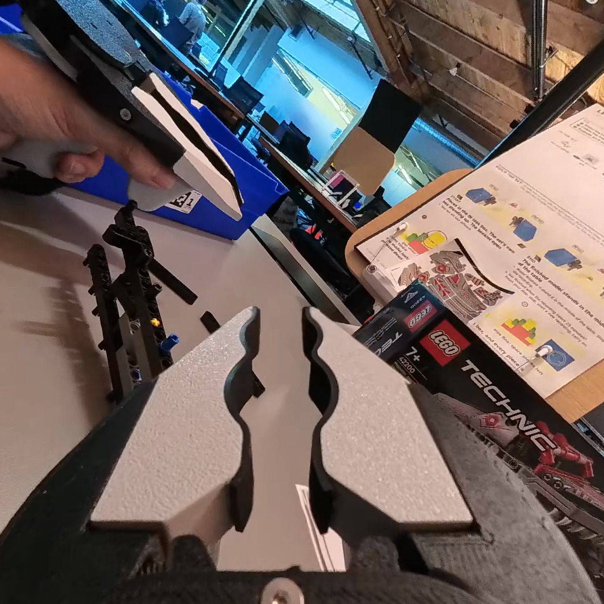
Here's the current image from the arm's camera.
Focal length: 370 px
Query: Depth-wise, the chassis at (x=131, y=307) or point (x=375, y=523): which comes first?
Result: point (x=375, y=523)
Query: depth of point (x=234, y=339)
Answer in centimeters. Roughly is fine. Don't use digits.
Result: eleven centimetres
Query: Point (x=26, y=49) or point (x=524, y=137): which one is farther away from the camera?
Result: point (x=524, y=137)
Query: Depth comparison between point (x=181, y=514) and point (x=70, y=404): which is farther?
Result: point (x=70, y=404)
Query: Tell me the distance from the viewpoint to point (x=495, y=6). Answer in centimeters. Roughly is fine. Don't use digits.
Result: four hundred fifty-eight centimetres
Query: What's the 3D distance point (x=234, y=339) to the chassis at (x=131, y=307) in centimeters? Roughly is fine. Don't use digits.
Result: ten centimetres
